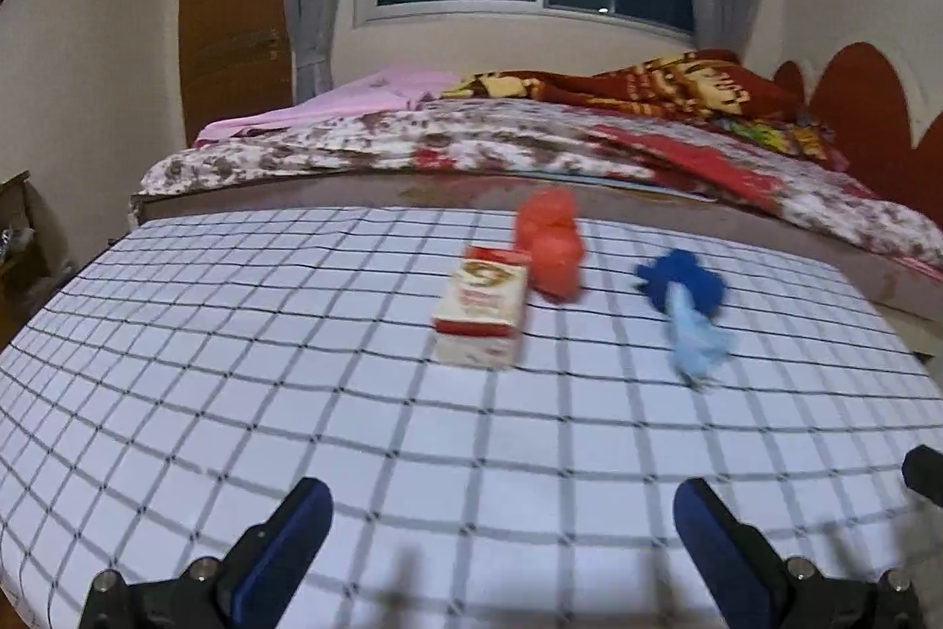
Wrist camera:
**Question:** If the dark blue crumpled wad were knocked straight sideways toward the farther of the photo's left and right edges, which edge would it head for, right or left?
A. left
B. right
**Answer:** A. left

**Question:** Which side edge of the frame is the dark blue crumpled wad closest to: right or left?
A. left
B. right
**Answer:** B. right

